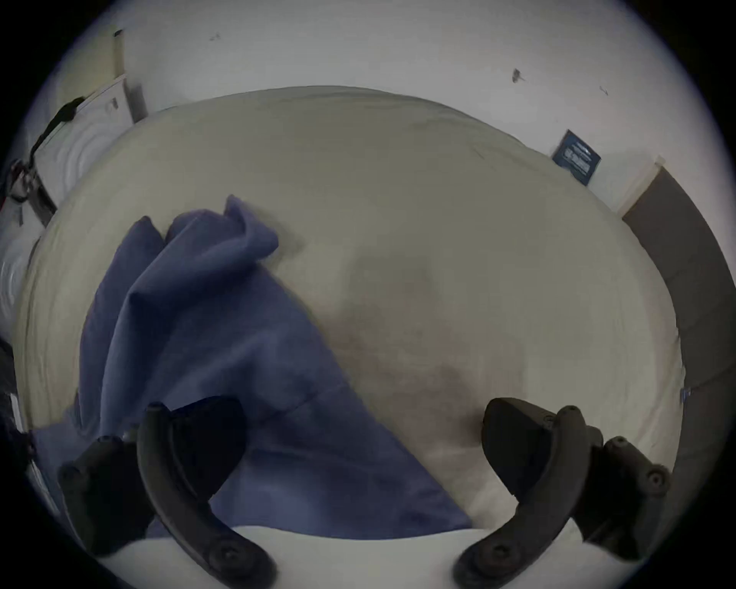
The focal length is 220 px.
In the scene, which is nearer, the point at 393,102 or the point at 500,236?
the point at 500,236

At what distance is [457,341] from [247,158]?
24.5cm

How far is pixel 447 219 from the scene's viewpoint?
6.11 inches

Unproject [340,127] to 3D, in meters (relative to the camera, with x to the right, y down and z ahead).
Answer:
(-0.036, -0.214, 0.223)

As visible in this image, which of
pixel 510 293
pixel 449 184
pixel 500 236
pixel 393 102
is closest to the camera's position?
pixel 510 293

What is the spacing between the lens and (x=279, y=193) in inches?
5.80

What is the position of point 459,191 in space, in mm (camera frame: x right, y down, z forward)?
(85, -97, 178)

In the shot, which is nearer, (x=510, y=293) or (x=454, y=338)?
(x=454, y=338)

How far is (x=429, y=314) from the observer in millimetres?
119

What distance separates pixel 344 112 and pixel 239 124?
16.3cm

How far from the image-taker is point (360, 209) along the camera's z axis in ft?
0.48

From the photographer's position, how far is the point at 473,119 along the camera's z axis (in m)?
0.39

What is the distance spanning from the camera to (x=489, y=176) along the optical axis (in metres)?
0.21

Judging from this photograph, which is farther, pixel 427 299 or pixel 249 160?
pixel 249 160

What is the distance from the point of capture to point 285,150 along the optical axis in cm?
18.2

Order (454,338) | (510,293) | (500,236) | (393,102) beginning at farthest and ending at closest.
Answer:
(393,102)
(500,236)
(510,293)
(454,338)

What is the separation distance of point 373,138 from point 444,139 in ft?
0.38

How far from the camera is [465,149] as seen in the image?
9.51 inches

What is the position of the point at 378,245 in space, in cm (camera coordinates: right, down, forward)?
(0.7, -3.2, 13.6)

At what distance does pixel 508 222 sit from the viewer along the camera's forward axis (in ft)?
0.55

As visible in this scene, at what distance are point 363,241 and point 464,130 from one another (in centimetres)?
36.4

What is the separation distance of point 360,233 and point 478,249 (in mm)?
87

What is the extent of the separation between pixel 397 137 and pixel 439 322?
234mm
